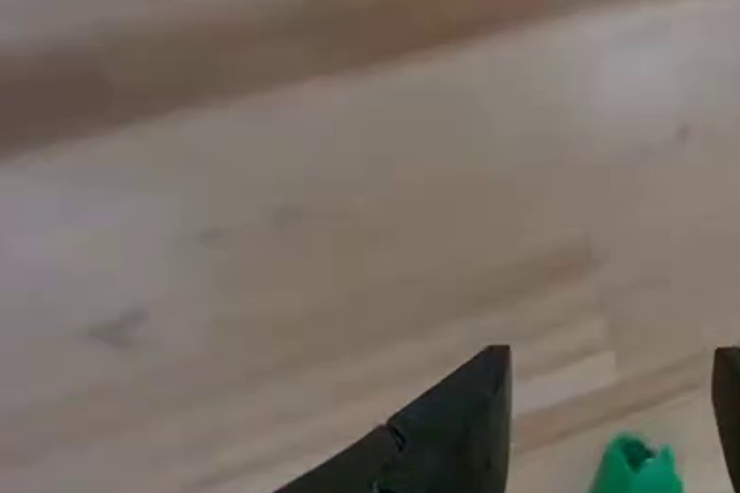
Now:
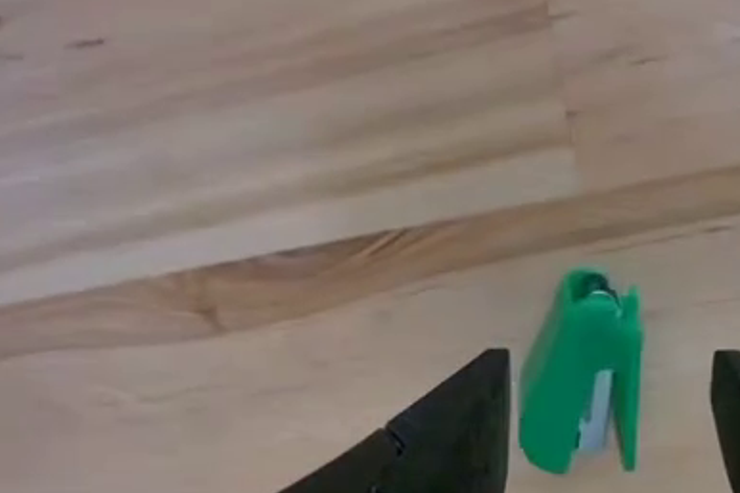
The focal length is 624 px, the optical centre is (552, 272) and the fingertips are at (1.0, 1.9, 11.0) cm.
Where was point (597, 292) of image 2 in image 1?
[647, 458]
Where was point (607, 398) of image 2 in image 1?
out of view
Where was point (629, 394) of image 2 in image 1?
out of view
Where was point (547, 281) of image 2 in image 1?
[598, 447]
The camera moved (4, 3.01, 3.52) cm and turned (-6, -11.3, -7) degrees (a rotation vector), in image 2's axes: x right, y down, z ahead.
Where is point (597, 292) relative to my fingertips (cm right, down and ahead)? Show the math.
Match in image 1: (647, 458)
Lens distortion: small
Without the rotation = (647, 458) rotated by (6, 11.3, 7) degrees = (753, 414)
Parallax in x = 753 − 597 = 156 px
Pixels from centre = 753 − 552 = 201 px
Depth = (focal length × move right − pixels from centre × move ahead) / parallax = (624 × 4 − 201 × 3.52) / 156 = (2496 − 707.52) / 156 = 1788.48 / 156 = 11.5 cm
Right of the camera = (x − centre x) × depth / focal length = (597 − 552) × 11.5 / 624 = 0.8 cm
Down from the camera = (y − centre y) × depth / focal length = (292 − 272) × 11.5 / 624 = 0.4 cm
Offset = (right, down, depth) − fingertips = (0.8, 0.4, 11.5) − (1.0, 1.9, 11.0) = (-0.2, -1.5, 0.5) cm
Between the fingers? maybe
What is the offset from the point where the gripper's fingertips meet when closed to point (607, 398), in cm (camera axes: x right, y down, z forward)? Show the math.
Match in image 1: out of view, so can't triangulate
Depth by eye ≈ 12.0 cm
Right of the camera = (x − centre x) × depth / focal length = (607 − 552) × 12.0 / 624 = 1.1 cm
Down from the camera = (y − centre y) × depth / focal length = (398 − 272) × 12.0 / 624 = 2.4 cm
Offset = (right, down, depth) − fingertips = (1.1, 2.4, 12.0) − (1.0, 1.9, 11.0) = (0.1, 0.5, 1.0) cm
Between the fingers? maybe
